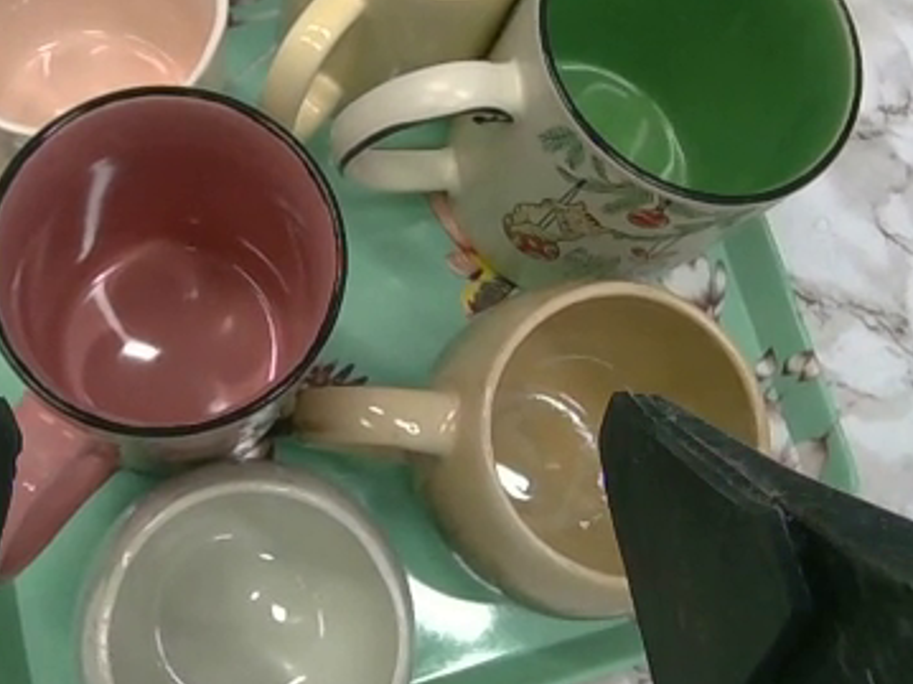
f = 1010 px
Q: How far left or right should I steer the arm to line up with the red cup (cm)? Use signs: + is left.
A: 5.0
